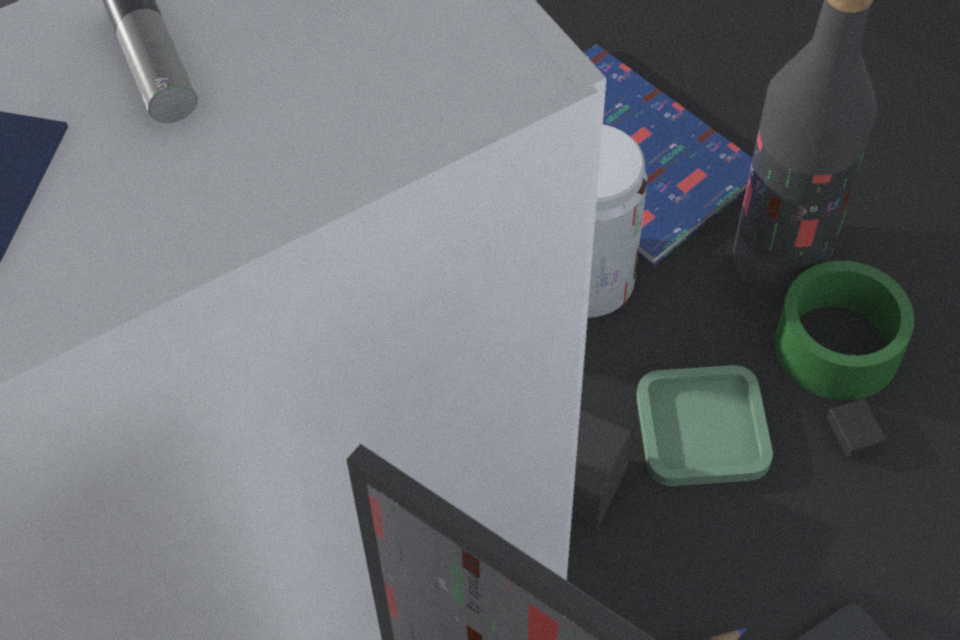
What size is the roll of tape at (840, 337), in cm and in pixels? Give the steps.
Actual size ≈ 10.5 cm
Opposite edges: (821, 396), (865, 265)
Apparent size = √((865 - 821)² + (396 - 265)²) = 138 px
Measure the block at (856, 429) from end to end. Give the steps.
Actual size ≈ 4.0 cm
Opposite edges: (844, 404), (868, 452)
Apparent size = √((868 - 844)² + (452 - 404)²) = 54 px
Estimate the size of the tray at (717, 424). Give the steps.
Actual size ≈ 9.1 cm
Opposite edges: (642, 429), (765, 421)
Apparent size = √((765 - 642)² + (429 - 421)²) = 123 px
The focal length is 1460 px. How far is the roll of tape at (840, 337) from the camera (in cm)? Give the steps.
Depth = focal length · actual size / apparent size = 1460 · 10.5 / 138 = 111.1 cm
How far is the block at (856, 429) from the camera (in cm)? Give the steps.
Depth = focal length · actual size / apparent size = 1460 · 4.0 / 54 = 108.1 cm
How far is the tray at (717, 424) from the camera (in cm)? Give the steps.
Depth = focal length · actual size / apparent size = 1460 · 9.1 / 123 = 108.0 cm
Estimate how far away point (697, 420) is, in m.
1.083
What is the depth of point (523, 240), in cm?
57.9
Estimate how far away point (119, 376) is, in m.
0.499
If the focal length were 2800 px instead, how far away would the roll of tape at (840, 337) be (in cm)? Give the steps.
Depth = focal length · actual size / apparent size = 2800 · 10.5 / 138 = 213.0 cm
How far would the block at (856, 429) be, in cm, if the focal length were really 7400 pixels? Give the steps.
Depth = focal length · actual size / apparent size = 7400 · 4.0 / 54 = 548.1 cm
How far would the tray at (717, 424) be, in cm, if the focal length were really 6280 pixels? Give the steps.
Depth = focal length · actual size / apparent size = 6280 · 9.1 / 123 = 464.6 cm
